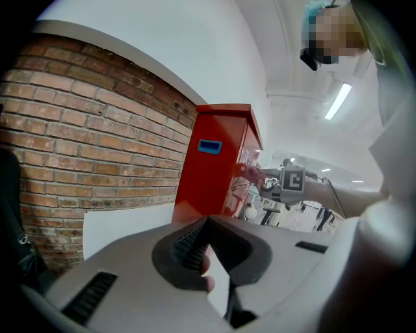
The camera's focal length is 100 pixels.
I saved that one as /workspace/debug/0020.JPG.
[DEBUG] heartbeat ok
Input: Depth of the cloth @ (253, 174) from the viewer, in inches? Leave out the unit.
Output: 12.2
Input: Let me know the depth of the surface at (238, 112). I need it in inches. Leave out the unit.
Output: 9.0
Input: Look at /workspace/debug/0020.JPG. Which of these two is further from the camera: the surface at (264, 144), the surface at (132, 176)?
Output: surface at (264, 144)
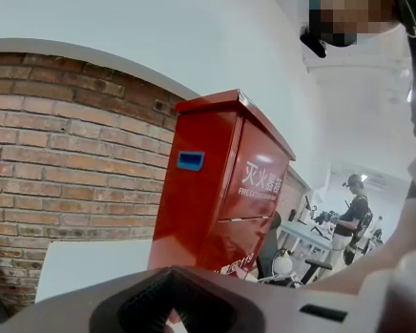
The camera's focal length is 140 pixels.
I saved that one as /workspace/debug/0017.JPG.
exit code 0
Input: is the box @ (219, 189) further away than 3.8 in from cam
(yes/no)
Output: yes
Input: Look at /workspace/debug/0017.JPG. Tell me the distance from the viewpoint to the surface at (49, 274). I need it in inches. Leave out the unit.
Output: 7.0
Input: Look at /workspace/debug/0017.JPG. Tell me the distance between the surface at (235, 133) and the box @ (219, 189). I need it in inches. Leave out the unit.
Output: 3.8
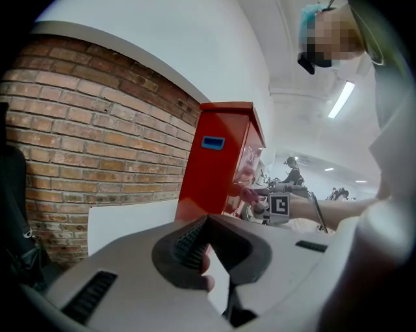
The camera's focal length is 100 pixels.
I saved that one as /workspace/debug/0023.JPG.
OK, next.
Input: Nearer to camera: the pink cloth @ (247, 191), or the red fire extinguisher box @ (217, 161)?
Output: red fire extinguisher box
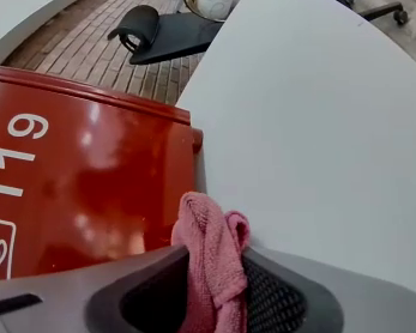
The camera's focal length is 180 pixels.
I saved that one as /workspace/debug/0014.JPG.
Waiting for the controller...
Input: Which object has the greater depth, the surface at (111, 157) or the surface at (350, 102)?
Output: surface at (111, 157)
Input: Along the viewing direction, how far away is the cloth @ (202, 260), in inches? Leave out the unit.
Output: 3.6
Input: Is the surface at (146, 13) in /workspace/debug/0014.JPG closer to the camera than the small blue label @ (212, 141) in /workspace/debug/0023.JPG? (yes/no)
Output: no
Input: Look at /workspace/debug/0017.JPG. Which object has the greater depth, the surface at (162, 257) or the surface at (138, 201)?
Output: surface at (138, 201)
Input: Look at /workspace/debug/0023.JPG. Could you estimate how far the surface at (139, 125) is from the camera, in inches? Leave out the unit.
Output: 15.4
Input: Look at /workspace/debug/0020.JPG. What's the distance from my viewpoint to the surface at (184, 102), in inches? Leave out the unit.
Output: 21.0
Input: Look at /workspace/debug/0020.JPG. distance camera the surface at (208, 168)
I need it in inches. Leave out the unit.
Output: 10.8
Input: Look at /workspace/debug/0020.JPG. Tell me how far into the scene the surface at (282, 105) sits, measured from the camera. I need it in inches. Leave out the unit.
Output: 74.3
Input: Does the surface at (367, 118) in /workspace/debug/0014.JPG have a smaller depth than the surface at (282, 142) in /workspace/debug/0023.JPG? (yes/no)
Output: yes
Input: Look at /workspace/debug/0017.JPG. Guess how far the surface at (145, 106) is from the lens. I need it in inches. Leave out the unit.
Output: 21.4
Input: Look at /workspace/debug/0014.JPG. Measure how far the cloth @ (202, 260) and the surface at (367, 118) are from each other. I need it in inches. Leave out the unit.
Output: 4.3
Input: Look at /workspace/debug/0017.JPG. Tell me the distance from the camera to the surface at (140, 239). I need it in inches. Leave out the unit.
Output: 22.7
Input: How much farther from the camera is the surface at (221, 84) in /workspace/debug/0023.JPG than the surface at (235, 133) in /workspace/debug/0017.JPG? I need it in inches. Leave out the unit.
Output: 10.6
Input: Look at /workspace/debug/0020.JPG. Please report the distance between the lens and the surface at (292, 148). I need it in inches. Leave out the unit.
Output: 98.4
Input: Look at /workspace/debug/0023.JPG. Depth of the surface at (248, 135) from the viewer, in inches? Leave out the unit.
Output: 10.3
